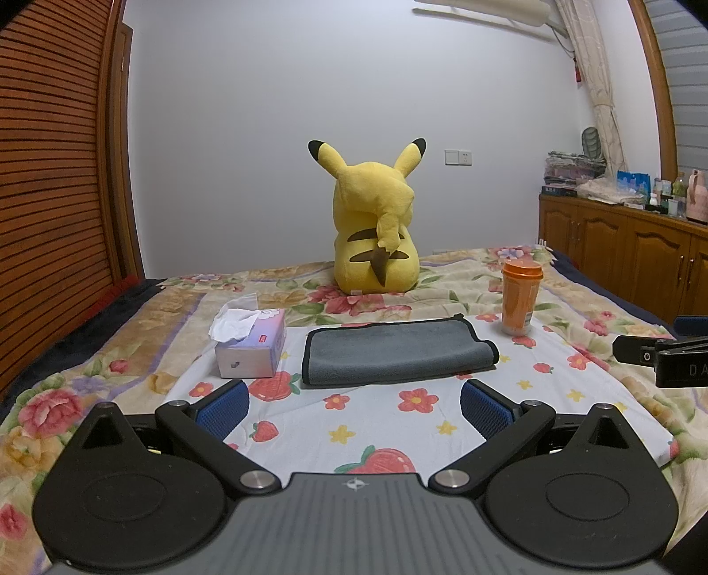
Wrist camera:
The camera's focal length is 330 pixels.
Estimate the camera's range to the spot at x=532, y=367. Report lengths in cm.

About 47 centimeters.

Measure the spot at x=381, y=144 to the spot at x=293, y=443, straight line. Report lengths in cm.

About 170 centimeters.

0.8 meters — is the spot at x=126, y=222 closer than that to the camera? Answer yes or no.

No.

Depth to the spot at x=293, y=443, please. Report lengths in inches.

About 14 inches.

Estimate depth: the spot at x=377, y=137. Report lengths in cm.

About 165 centimeters.

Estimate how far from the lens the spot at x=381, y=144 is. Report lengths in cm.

About 167 centimeters.

